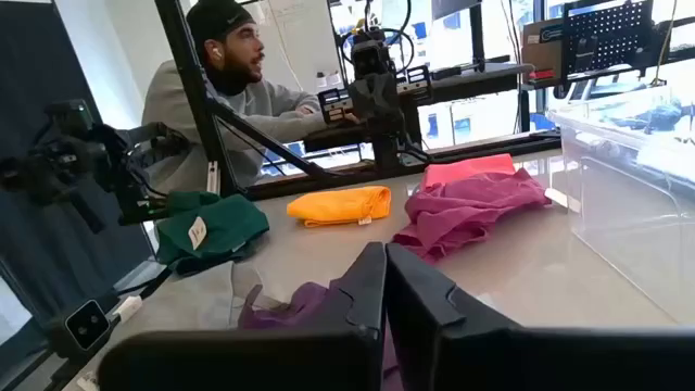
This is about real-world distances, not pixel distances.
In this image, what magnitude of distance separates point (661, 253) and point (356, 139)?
80.9 centimetres

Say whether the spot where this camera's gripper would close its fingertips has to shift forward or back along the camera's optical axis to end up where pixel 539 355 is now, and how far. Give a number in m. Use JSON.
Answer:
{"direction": "back", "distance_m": 0.071}

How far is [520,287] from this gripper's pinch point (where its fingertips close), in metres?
0.311

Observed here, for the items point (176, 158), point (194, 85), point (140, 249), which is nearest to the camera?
point (194, 85)

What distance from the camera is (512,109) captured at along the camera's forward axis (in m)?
2.944

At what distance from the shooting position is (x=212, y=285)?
0.440 metres

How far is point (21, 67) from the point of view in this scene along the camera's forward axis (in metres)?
1.815

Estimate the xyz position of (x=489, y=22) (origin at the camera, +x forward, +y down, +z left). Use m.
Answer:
(1.375, -0.677, -0.518)

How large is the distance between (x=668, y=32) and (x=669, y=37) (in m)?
0.037

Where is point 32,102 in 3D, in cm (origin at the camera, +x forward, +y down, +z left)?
(184.2, -49.5, 166.3)

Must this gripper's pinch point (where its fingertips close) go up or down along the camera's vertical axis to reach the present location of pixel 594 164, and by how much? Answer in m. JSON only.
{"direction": "up", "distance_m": 0.055}

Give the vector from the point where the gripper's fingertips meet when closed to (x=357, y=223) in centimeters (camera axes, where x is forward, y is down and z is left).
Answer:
(46.9, 2.1, 0.5)

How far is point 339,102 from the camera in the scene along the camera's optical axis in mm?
586

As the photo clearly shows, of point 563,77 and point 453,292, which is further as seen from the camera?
point 563,77

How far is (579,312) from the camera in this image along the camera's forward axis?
12.65 inches

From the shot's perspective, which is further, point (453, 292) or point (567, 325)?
point (567, 325)

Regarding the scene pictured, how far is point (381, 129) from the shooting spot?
0.714 m

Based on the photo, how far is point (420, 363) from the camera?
0.071 metres

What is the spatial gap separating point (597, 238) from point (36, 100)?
8.154ft

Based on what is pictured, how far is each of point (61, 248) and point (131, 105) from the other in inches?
54.02

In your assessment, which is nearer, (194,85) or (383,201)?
(383,201)

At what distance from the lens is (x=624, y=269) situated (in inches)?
14.04

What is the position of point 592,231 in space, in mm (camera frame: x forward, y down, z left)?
(404, 38, -269)

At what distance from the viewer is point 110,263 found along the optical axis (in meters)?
2.170

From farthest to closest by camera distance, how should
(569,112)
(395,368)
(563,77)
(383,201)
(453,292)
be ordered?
1. (563,77)
2. (383,201)
3. (569,112)
4. (395,368)
5. (453,292)

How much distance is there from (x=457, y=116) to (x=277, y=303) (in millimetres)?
3061

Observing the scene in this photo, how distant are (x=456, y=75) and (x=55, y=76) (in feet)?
7.119
